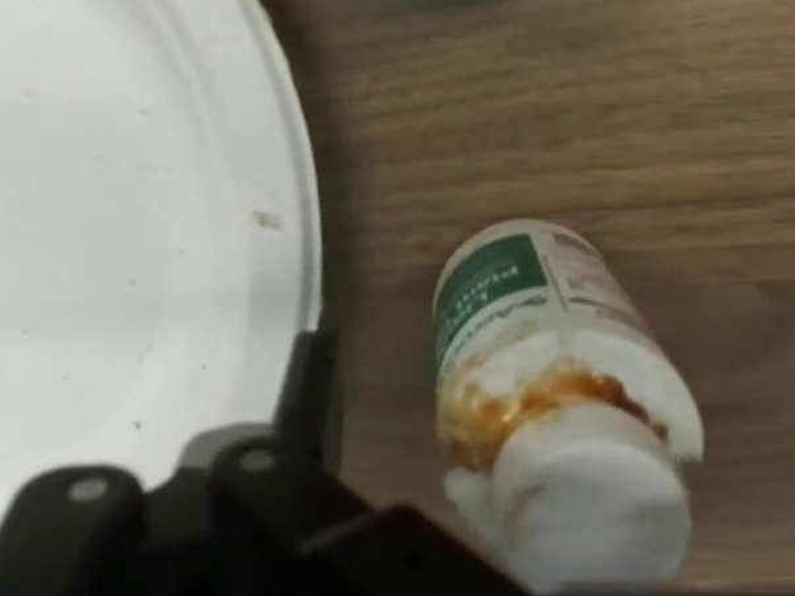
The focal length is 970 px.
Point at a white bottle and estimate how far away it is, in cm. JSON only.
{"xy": [569, 421], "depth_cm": 13.9}
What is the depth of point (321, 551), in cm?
9.4
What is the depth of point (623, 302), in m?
0.18
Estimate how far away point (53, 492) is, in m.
0.11
